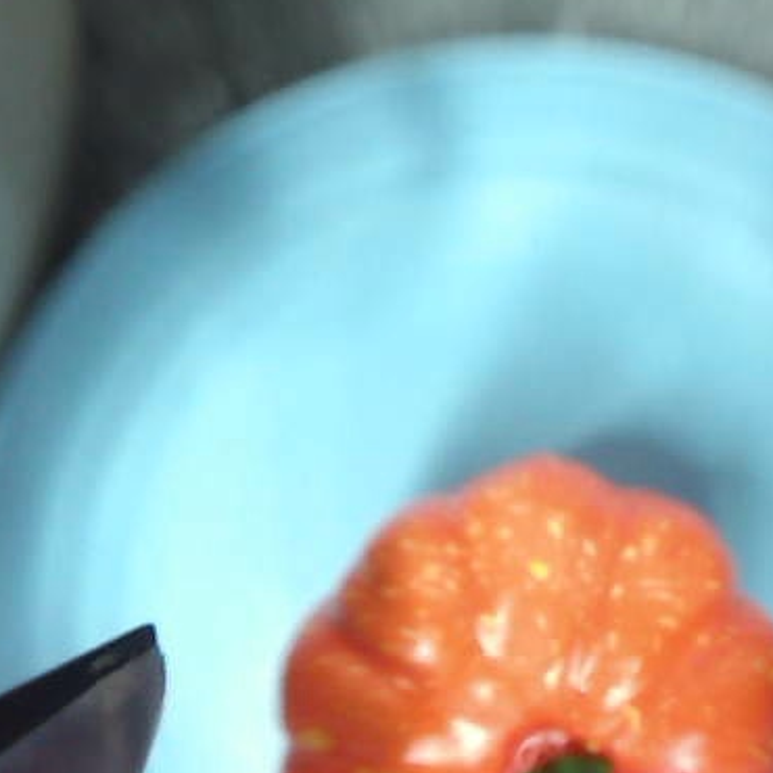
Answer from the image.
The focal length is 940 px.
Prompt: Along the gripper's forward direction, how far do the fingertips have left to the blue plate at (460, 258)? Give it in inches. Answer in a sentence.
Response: The along-axis distance from the fingertips to the blue plate at (460, 258) works out to 3.0 inches.

